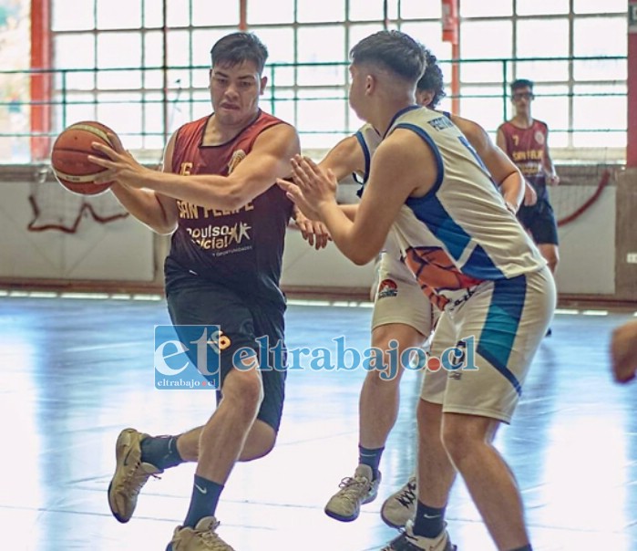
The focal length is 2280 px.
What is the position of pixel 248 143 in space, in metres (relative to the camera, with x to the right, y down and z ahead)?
(-0.26, -0.49, 8.49)

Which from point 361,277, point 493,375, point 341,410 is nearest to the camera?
point 493,375

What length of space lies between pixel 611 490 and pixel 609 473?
0.61 m

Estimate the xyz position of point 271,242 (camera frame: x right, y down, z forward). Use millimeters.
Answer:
(-177, -124, 8515)

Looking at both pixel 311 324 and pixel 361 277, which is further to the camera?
pixel 361 277

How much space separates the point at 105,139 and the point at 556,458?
363 cm

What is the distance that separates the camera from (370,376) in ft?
30.1

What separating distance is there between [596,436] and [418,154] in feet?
17.7

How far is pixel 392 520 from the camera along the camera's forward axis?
867 centimetres

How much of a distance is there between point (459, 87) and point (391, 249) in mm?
19822

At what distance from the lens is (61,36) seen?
32.8 metres

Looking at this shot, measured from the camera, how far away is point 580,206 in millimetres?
26521

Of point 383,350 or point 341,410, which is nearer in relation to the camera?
point 383,350

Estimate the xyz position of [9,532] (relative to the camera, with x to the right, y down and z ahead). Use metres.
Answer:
(-1.13, 0.94, 8.38)

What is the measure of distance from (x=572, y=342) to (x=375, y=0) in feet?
37.9

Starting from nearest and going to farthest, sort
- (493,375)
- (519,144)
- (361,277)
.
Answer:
(493,375)
(519,144)
(361,277)

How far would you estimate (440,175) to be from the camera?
690 cm

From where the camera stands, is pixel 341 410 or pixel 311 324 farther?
pixel 311 324

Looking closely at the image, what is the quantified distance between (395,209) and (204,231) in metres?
1.72

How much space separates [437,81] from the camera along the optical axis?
958 centimetres

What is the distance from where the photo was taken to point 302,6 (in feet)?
102

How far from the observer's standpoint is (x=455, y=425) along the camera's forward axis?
675 centimetres

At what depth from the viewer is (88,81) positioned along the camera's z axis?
3220 cm
